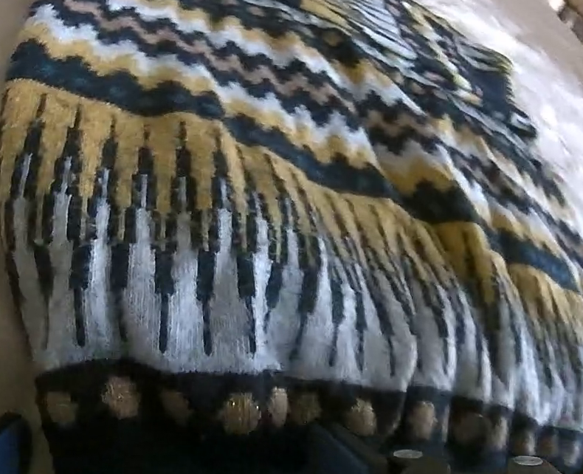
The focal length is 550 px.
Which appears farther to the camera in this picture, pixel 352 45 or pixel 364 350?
pixel 352 45

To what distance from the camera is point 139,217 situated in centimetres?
13.7

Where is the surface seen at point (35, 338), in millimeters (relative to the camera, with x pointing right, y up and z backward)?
(-58, -23, -114)

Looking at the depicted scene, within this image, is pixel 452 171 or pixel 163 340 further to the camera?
pixel 452 171

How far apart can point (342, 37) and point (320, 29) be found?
1.3cm

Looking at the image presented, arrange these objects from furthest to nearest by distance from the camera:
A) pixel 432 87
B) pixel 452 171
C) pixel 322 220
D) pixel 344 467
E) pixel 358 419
pixel 432 87
pixel 452 171
pixel 322 220
pixel 358 419
pixel 344 467

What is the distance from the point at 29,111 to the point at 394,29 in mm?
276

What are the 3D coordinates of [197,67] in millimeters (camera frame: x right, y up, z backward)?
(-33, 64, -197)

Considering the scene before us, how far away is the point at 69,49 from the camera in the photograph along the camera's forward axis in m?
0.166

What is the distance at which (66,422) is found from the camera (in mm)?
108

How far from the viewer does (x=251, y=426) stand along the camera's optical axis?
0.126 meters

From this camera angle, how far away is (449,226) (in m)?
0.232

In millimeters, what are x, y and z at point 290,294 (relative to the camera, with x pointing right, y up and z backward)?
(0, -15, -149)

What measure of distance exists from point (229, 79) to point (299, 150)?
0.039 meters

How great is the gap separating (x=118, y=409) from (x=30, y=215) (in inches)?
2.03

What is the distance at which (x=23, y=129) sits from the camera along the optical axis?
135 mm

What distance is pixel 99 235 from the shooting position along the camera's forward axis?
0.127m

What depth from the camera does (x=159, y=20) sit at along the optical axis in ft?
0.683

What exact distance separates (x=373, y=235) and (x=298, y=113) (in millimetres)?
59

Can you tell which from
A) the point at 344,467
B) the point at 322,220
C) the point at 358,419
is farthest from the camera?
the point at 322,220

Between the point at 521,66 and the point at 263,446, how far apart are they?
0.629 m

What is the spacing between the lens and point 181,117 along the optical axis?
0.557 feet
